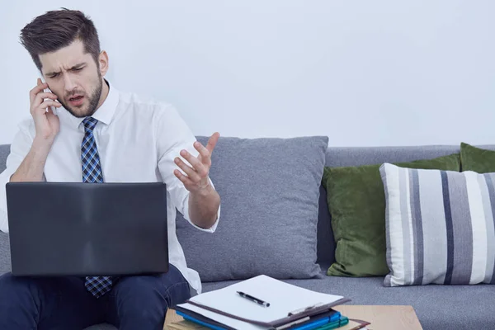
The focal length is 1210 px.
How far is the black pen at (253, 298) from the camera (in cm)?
302.5
